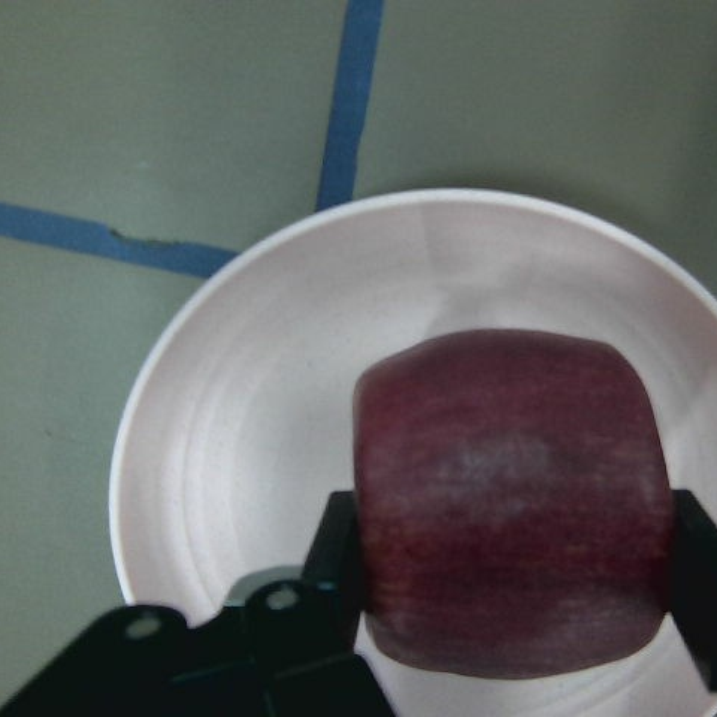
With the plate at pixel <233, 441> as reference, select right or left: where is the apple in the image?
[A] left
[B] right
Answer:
B
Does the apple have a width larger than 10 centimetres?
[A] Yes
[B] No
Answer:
B
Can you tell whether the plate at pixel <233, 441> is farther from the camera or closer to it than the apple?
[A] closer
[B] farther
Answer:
B
